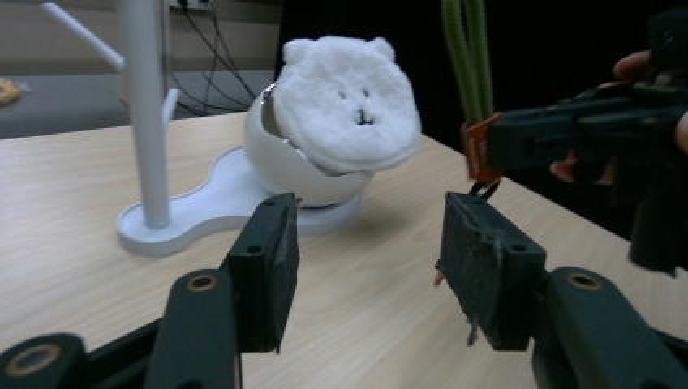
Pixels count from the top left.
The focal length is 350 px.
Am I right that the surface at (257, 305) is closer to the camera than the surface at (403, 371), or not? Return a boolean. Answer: True
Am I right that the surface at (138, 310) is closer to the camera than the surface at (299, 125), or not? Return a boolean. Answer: True
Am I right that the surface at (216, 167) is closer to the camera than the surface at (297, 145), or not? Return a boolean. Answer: False
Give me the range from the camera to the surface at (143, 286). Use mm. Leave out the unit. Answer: 251
